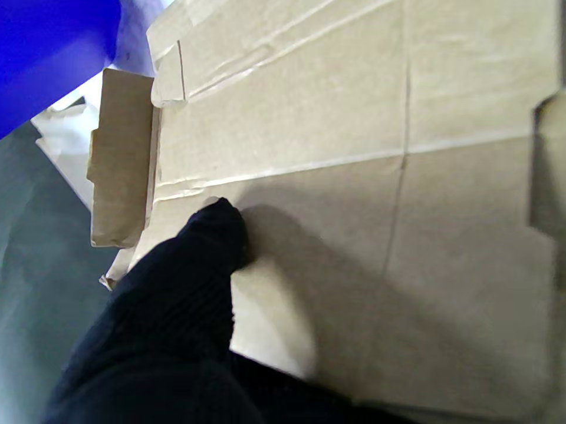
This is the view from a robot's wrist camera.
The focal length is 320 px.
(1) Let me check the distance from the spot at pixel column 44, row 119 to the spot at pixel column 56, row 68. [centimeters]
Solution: 65.7cm
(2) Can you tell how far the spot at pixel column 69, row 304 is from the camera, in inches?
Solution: 23.0in
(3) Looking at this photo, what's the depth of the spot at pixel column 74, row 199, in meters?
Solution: 0.706m
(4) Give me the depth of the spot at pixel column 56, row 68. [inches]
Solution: 11.4in
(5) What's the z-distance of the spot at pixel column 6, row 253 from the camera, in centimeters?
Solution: 60.8cm
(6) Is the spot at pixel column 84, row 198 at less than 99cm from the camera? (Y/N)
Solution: Y
